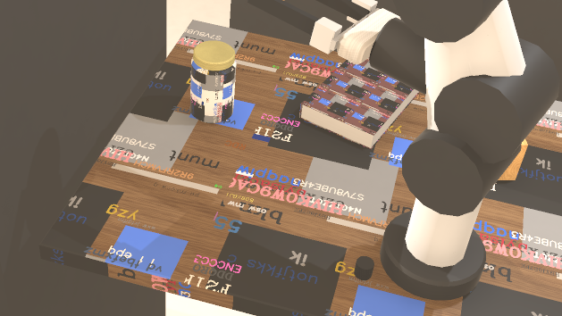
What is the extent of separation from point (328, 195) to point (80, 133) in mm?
384

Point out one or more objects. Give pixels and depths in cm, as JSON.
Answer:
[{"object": "cap", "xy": [364, 268], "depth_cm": 105.2}, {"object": "book", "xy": [357, 103], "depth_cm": 130.0}, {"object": "jar", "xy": [213, 81], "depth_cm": 121.7}]

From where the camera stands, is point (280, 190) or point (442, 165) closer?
point (442, 165)

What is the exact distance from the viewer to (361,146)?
4.153 feet

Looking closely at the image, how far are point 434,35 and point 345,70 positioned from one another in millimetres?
522

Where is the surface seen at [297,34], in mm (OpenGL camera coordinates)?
(35, 267, -1794)

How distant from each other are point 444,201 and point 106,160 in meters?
0.499

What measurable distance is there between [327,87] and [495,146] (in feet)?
1.553

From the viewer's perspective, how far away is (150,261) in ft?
3.471

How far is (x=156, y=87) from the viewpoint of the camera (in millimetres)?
1333

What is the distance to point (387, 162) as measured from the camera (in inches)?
48.93

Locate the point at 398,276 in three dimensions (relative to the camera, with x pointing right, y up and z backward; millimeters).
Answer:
(148, -149, -1049)

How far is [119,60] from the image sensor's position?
1.336 metres

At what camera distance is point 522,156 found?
1208 mm

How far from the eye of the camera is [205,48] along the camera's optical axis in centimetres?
122.5

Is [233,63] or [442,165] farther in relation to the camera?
[233,63]

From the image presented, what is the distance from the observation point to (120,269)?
1053 mm
